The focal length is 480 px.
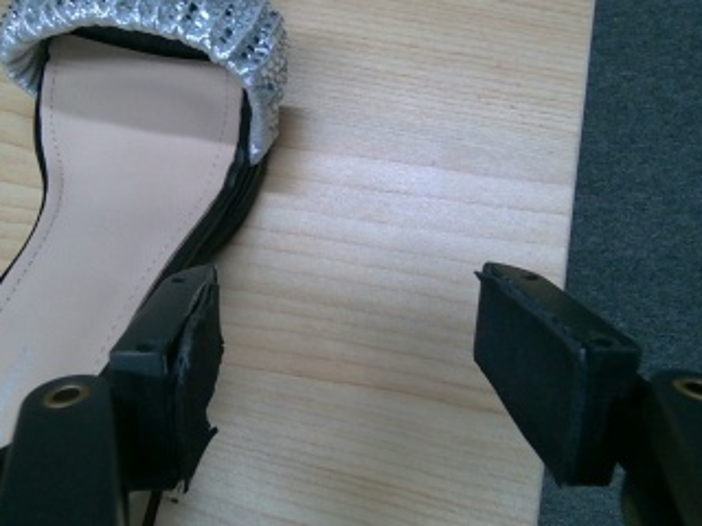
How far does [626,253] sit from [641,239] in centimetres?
3.2

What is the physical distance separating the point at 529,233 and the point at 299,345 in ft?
0.264

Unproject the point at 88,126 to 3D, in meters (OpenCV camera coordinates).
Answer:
(-0.089, -0.047, 0.154)

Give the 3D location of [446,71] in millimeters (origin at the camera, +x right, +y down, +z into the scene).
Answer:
(33, -67, 170)

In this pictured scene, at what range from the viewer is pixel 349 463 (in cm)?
14.0

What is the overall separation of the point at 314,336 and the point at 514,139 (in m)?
0.093

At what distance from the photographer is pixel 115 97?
156 millimetres

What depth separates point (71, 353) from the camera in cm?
11.1

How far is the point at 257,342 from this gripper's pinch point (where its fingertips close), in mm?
49

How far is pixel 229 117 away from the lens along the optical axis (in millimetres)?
151

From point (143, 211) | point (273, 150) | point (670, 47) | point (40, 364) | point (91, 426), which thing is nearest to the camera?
point (91, 426)

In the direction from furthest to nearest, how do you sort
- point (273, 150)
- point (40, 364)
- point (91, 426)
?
point (273, 150)
point (40, 364)
point (91, 426)

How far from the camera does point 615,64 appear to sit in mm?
838

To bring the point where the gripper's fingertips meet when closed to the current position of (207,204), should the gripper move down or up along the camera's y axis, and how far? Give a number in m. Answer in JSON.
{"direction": "up", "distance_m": 0.026}

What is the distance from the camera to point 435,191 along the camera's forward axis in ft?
0.523

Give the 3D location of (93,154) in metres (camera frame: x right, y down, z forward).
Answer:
(-0.086, -0.036, 0.151)

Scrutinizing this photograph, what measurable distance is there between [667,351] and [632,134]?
1.132 feet

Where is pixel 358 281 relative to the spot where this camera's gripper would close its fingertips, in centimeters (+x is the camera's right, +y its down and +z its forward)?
(0.4, -0.3, 4.0)

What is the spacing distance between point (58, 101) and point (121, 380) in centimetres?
13.7

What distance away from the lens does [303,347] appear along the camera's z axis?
0.488 feet

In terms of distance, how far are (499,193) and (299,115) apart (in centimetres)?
7.3

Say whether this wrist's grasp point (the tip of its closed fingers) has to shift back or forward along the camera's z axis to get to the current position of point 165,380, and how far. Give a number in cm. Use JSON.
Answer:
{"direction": "back", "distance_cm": 4.7}

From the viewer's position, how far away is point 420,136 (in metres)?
0.164

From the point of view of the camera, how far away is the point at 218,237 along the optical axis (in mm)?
143

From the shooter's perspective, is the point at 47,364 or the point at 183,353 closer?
the point at 183,353

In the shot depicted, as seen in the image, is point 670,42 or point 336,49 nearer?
point 336,49
